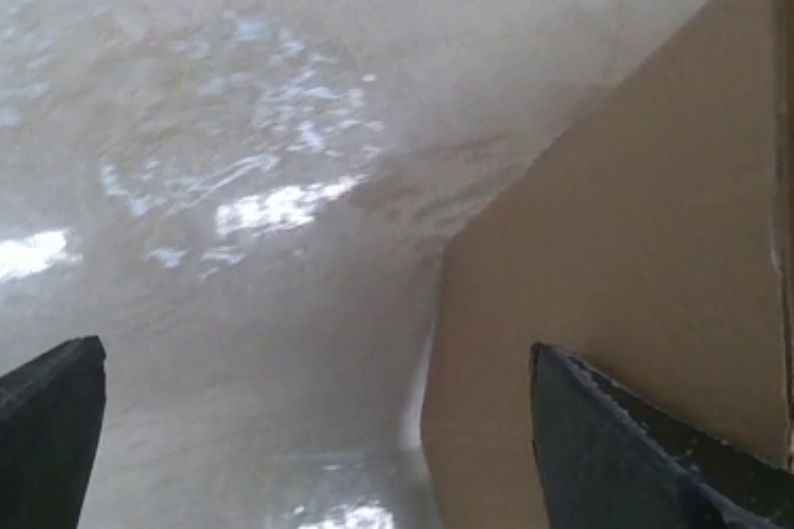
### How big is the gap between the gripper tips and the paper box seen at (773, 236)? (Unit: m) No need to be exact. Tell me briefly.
Close to 0.08 m.

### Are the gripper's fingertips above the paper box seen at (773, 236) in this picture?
No.

